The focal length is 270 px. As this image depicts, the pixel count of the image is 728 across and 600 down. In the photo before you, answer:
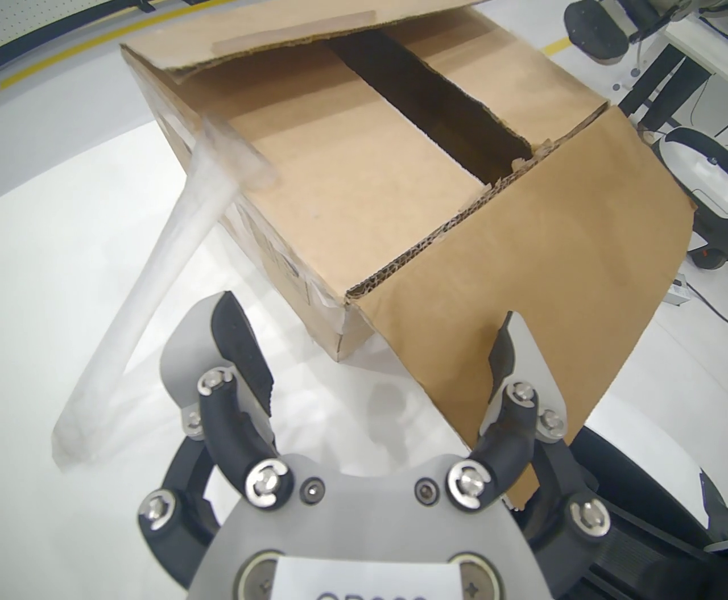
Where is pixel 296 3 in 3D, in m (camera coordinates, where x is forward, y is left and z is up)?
(0.193, 0.059, 0.229)

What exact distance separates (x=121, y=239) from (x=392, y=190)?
298 mm

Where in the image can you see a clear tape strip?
(165, 267)

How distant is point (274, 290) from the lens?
28.0cm

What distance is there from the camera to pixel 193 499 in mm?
68

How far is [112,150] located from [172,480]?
427mm

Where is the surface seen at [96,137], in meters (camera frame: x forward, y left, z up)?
(1.033, 1.144, 0.675)

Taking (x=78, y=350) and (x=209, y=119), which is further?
(x=78, y=350)

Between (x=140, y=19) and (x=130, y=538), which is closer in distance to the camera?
(x=130, y=538)

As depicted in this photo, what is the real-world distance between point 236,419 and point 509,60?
320 millimetres

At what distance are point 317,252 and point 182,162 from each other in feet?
0.664

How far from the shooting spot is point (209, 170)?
0.425 ft

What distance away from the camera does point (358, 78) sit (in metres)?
0.183

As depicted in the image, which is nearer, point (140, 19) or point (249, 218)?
point (249, 218)

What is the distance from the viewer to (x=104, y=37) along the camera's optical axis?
49.75 inches

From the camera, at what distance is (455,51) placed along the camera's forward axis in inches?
8.56

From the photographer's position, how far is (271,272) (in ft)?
0.738

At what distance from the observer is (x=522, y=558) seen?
1.96 inches
